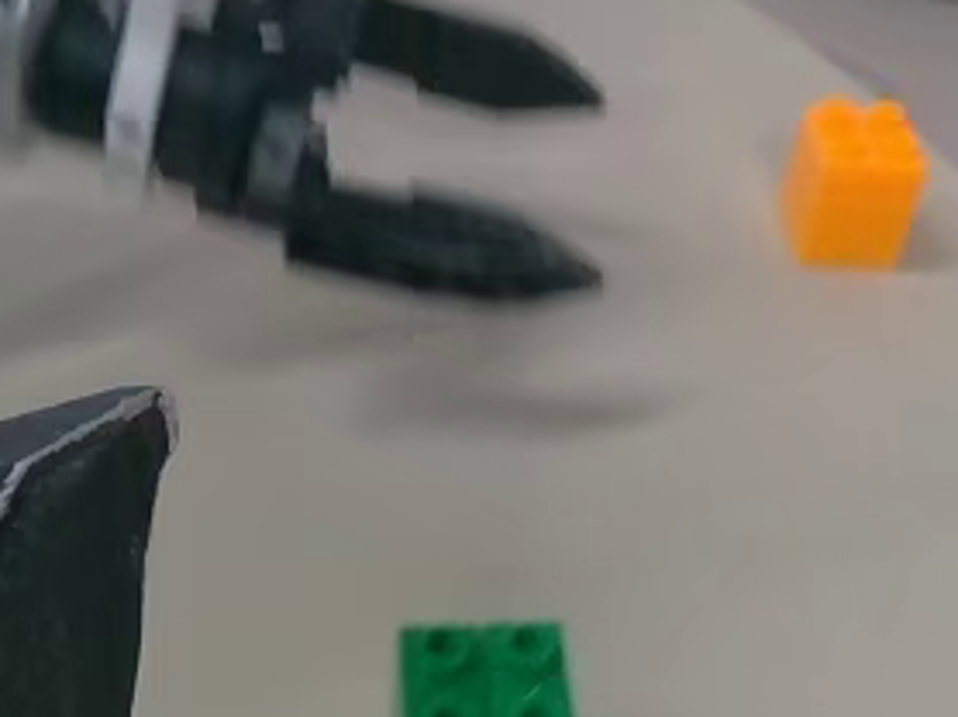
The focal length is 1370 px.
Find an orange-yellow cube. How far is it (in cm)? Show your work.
Location: (856, 174)
Endpoints: (854, 101), (854, 267)
Size in pixels = 267 − 101 = 166 px
Actual size ≈ 5.0 cm
Distance = focal length × actual size / size in pixels = 1370 × 5.0 / 166 = 41.3 cm
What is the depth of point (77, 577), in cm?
8.0
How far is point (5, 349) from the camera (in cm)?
34.1
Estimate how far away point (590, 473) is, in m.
0.330
